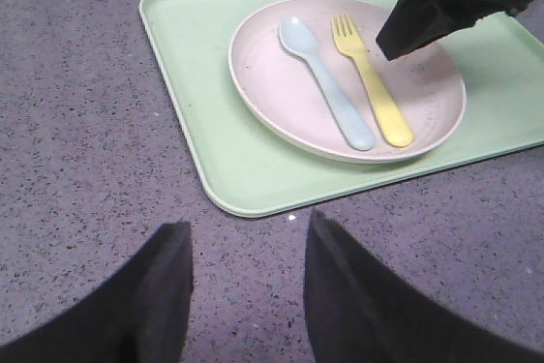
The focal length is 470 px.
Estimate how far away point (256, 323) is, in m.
0.279
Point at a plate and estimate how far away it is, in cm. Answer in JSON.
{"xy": [277, 85], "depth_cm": 40.5}
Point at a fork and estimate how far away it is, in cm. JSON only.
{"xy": [397, 133], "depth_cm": 37.5}
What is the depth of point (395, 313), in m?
0.074
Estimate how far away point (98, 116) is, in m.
0.366
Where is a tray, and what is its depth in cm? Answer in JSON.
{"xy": [253, 172], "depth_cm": 34.7}
